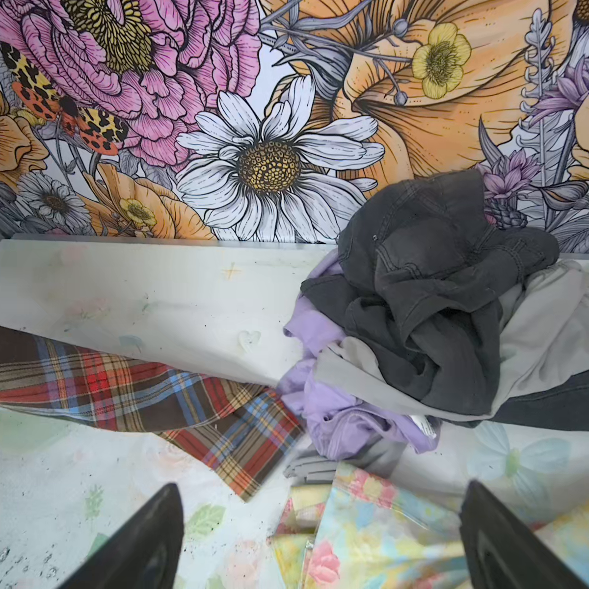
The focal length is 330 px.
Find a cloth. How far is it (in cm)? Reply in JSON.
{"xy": [430, 264], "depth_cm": 38.2}
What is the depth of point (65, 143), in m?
0.518
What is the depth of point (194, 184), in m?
0.541
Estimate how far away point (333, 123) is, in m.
0.426
